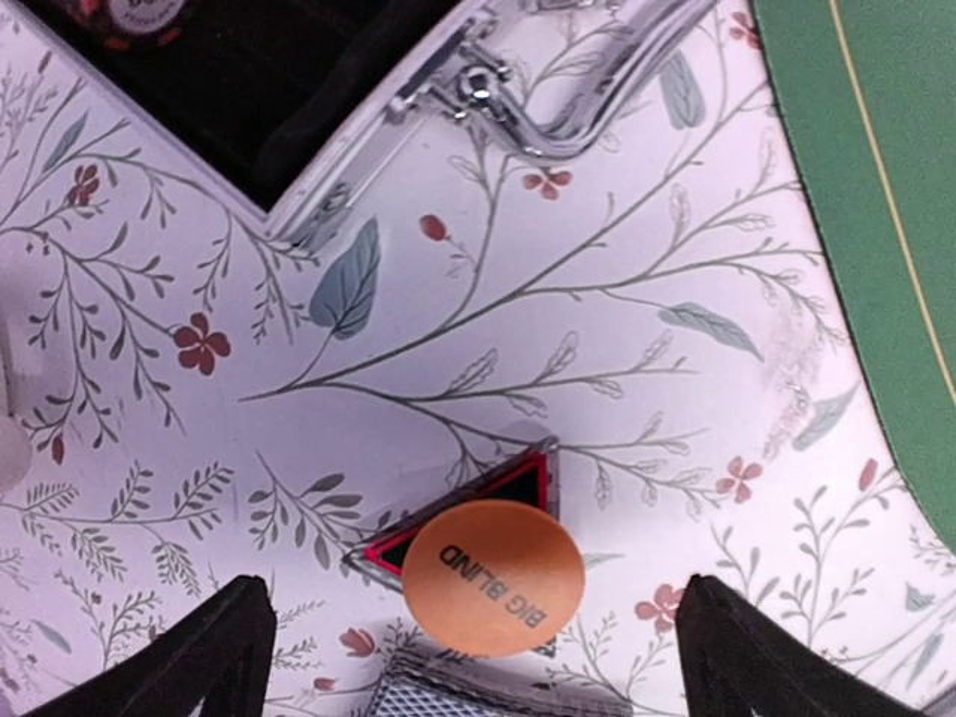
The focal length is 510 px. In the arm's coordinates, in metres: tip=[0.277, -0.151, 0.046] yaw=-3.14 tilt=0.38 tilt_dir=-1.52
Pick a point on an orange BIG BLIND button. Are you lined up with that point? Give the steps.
Orange BIG BLIND button: at (493, 575)
Where the gripper would land: (478, 547)
Error right in the picture ≈ 0.004 m
Error up in the picture ≈ -0.008 m
Picture right, in the arm's axes = (cos(yaw), sin(yaw)) = (cos(-3.14), sin(-3.14)) = (-1.000, -0.002)
Picture up, in the arm's axes = (-sin(yaw), cos(yaw)) = (0.002, -1.000)
Move = error right × picture right + error up × picture up = 0.004 × (-1.000, -0.002) + (-0.008) × (0.002, -1.000) = (-0.004, 0.008) m
New position = tip + move = (0.277, -0.151) + (-0.004, 0.008) = (0.273, -0.143) m
Length of the move = √((-0.004)² + 0.008²) = 0.009 m
Lined up (within 0.02 m)? 0.009 < 0.02, so yes
